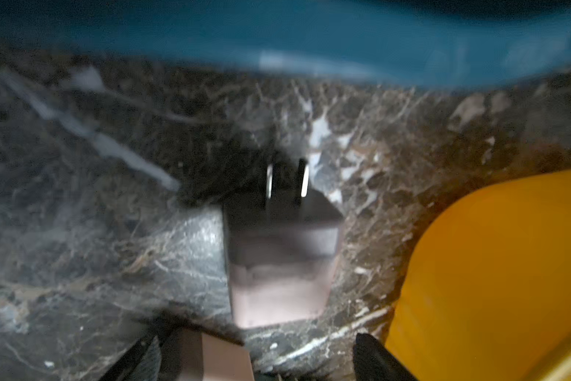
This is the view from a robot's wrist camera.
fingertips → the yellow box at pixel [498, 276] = 0.094 m
